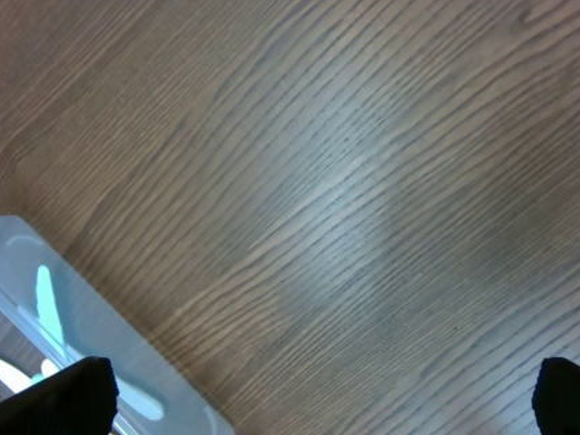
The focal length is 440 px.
1. Does point (285, 374) lie beyond 74 cm of the camera? Return a boolean.
False
2. Does point (528, 30) lie beyond 60 cm of the camera? Return a boolean.
False
3. Does point (306, 338) lie beyond 28 cm of the camera? Return a boolean.
True
4. Does point (511, 6) lie beyond 59 cm of the camera? Return a boolean.
False
5. Does point (291, 319) lie beyond 20 cm of the camera? Return a boolean.
True
6. Does point (348, 157) lie beyond 83 cm of the camera? Return a boolean.
False
7. How much is the distance from point (285, 374) to point (306, 338), in cm? Roughly is fine.
4 cm.
